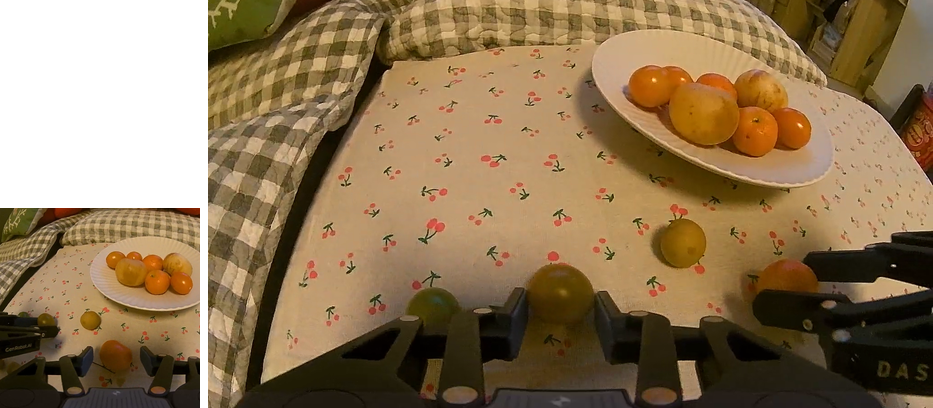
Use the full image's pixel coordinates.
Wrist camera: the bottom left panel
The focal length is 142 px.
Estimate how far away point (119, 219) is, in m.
0.325
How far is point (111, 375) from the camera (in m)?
0.163
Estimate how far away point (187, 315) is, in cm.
19.7
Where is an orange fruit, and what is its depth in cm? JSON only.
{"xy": [116, 354], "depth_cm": 14.8}
